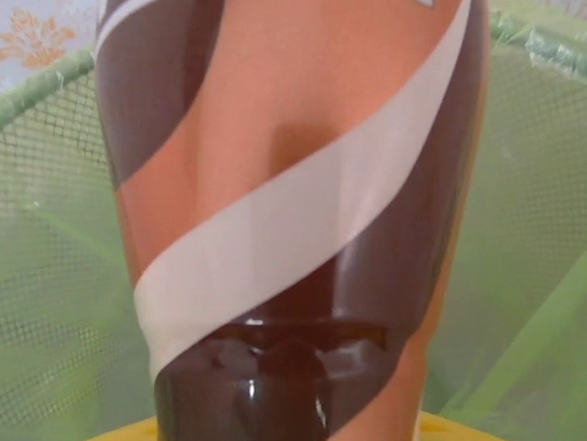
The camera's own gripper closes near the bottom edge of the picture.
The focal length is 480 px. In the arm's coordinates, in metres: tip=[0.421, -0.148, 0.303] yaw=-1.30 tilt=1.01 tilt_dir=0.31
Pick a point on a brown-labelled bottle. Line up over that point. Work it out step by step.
Brown-labelled bottle: pixel (291, 203)
Going straight down, the gripper lands at: (296, 427)
Error right in the picture ≈ 0.002 m
Error up in the picture ≈ 0.015 m
Picture right, in the arm's axes = (cos(yaw), sin(yaw)) = (cos(-1.30), sin(-1.30)) = (0.267, -0.964)
Picture up, in the arm's axes = (-sin(yaw), cos(yaw)) = (0.964, 0.267)
Move = error right × picture right + error up × picture up = 0.002 × (0.267, -0.964) + 0.015 × (0.964, 0.267) = (0.015, 0.002) m
Target = tip + move = (0.421, -0.148) + (0.015, 0.002) = (0.436, -0.146) m
Length of the move = √(0.015² + 0.002²) = 0.015 m
Lined up before the move (within 0.02 m)? 0.015 < 0.02, so yes
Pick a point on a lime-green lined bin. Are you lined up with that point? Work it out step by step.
Lime-green lined bin: pixel (7, 276)
Going straight down, the gripper lands at: (296, 427)
Error right in the picture ≈ -0.103 m
Error up in the picture ≈ 0.060 m
Picture right, in the arm's axes = (cos(yaw), sin(yaw)) = (cos(-1.30), sin(-1.30)) = (0.267, -0.964)
Picture up, in the arm's axes = (-sin(yaw), cos(yaw)) = (0.964, 0.267)
Move = error right × picture right + error up × picture up = -0.103 × (0.267, -0.964) + 0.060 × (0.964, 0.267) = (0.030, 0.115) m
Target = tip + move = (0.421, -0.148) + (0.030, 0.115) = (0.451, -0.033) m
Length of the move = √(0.030² + 0.115²) = 0.119 m
Lined up (within 0.02 m)? 0.119 ≥ 0.02, so no
